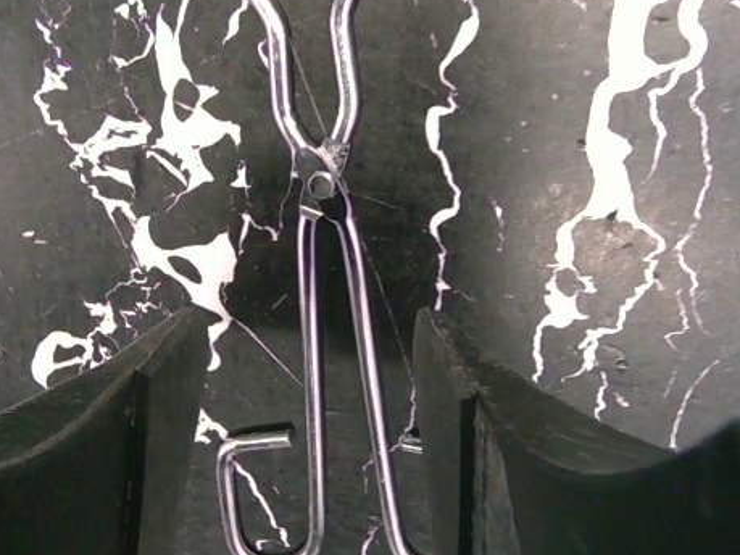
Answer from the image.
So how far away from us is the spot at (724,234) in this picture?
15.9 centimeters
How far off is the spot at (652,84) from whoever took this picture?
14.8 centimeters
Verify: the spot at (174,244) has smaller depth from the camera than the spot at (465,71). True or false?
false
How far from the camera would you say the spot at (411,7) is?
14.8 centimeters
